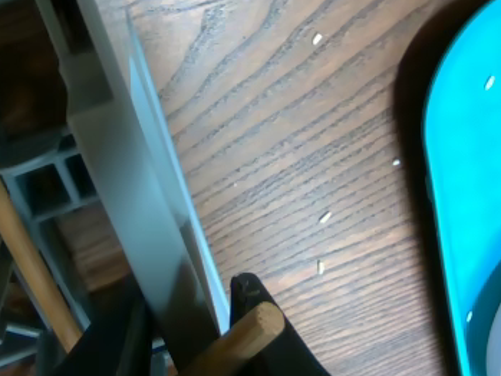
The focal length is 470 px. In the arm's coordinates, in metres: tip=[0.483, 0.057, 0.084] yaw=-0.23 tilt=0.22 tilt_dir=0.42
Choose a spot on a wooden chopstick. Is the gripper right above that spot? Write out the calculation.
Wooden chopstick: pixel (241, 336)
Where the gripper would land: (148, 144)
Offset right in the image: about 0.004 m
Offset up in the image: about 0.011 m (as if seen from straight overhead; perspective puts the point's pixel below the landing spot)
Image right, in the arm's axes = (cos(yaw), sin(yaw)) = (cos(-0.23), sin(-0.23)) = (0.974, -0.228)
Image up, in the arm's axes = (-sin(yaw), cos(yaw)) = (0.228, 0.974)
Move = offset right * image right + offset up * image up = 0.004 * (0.974, -0.228) + 0.011 * (0.228, 0.974) = (0.006, 0.010) m
Goal = tip + move = (0.483, 0.057) + (0.006, 0.010) = (0.489, 0.067) m
Length of the move = sqrt(0.006^2 + 0.010^2) = 0.012 m
Lined up (within 0.02 m)? 0.012 < 0.02, so yes
